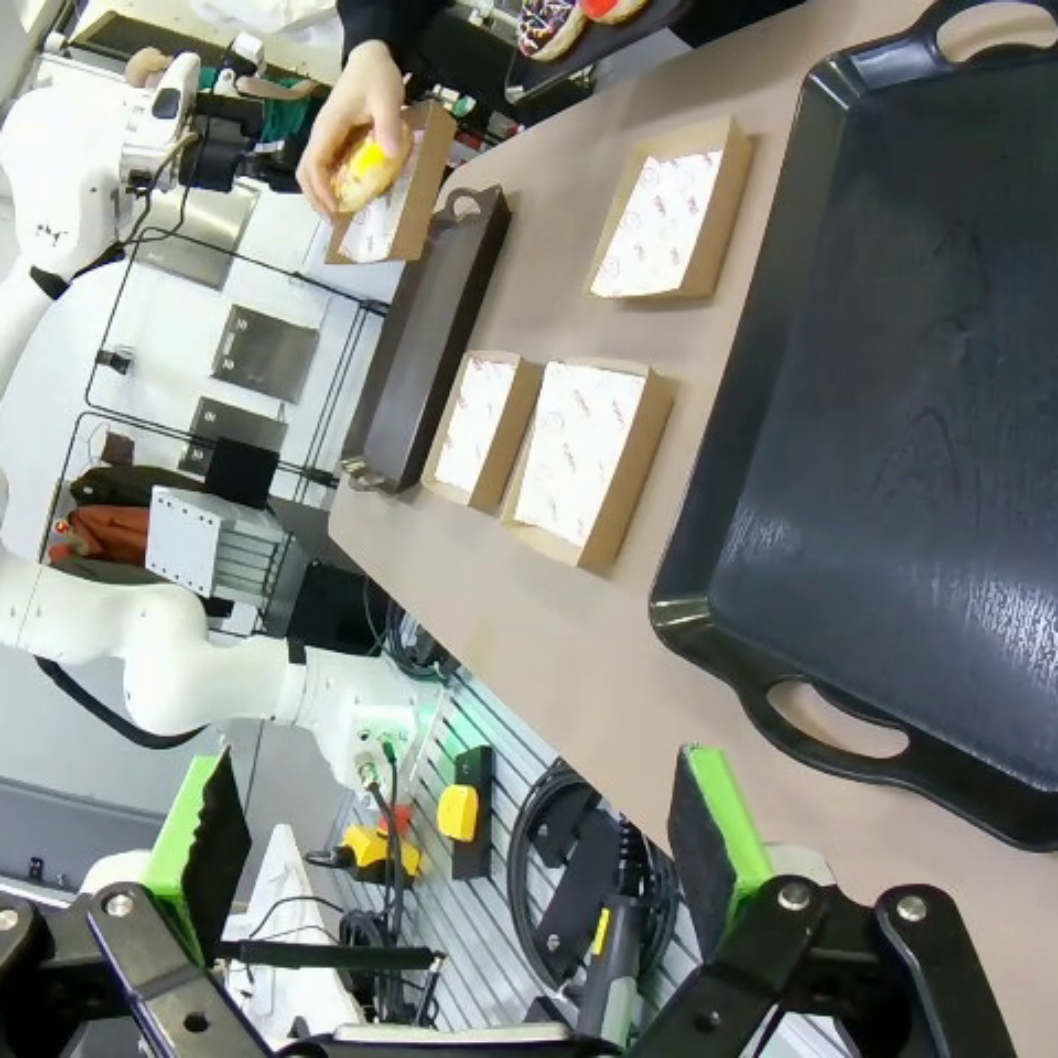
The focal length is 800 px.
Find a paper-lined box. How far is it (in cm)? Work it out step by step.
Location: (483, 428)
Endpoints: (457, 502), (508, 356)
Size in the image = √((508 - 457)² + (502 - 356)²) = 155 px
True size ≈ 14.6 cm
Distance = focal length · true size / size in the image = 800 · 14.6 / 155 = 75.4 cm
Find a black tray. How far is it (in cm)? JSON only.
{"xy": [909, 530], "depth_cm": 32.6}
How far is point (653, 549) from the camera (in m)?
0.503
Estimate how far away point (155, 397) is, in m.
3.971
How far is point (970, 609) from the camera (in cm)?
28.5
